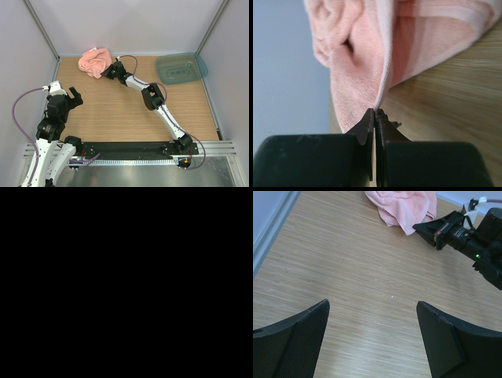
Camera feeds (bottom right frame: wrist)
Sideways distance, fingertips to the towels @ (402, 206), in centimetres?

right 8.0

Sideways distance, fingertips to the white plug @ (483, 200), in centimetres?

right 28.3

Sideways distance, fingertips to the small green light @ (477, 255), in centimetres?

right 24.6

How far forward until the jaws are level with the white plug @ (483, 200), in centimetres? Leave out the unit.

34.1

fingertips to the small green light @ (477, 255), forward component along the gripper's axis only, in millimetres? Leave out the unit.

204

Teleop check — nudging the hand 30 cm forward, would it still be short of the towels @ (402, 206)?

Yes.

